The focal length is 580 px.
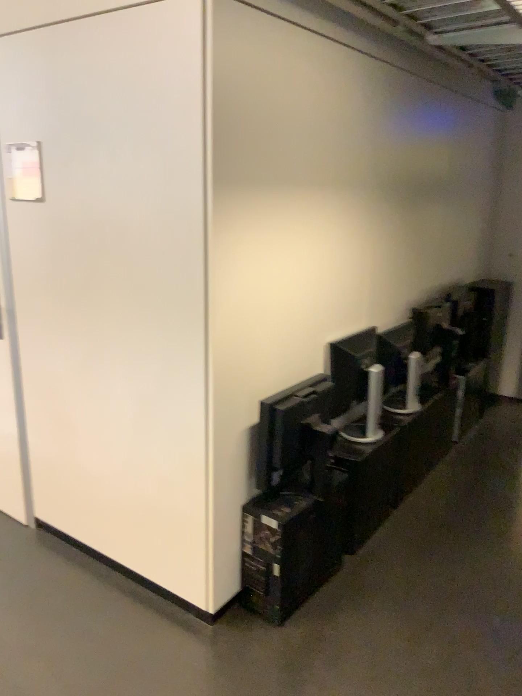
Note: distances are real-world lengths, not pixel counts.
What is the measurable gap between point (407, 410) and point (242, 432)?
1253 mm

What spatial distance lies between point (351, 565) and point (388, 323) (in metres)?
1.23

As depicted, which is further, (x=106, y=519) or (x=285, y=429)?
(x=106, y=519)

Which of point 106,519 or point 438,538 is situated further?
point 438,538

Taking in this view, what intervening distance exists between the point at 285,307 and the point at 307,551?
959 millimetres

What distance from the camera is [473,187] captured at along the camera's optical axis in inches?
143

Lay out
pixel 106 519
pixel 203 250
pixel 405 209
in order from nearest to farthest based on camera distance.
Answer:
pixel 203 250
pixel 106 519
pixel 405 209

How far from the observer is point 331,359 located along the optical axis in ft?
7.95

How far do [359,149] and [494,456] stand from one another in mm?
2071

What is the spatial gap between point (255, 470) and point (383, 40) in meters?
1.87

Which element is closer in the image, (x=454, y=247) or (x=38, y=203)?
(x=38, y=203)

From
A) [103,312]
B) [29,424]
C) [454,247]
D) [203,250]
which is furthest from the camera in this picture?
[454,247]

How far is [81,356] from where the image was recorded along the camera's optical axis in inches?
88.8

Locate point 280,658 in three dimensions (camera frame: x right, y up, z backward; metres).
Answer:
(0.07, -1.09, -2.00)

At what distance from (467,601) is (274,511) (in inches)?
34.7

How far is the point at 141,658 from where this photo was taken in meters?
1.99

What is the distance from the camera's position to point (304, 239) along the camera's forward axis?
7.35ft

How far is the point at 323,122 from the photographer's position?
2.21m

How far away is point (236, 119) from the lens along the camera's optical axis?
180 cm

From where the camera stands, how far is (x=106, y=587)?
7.62 feet

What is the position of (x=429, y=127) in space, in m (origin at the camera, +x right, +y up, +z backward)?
(0.89, 1.12, -3.05)

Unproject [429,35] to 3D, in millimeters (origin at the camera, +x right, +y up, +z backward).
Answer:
(685, 1231, -2348)

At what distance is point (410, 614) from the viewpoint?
2211mm
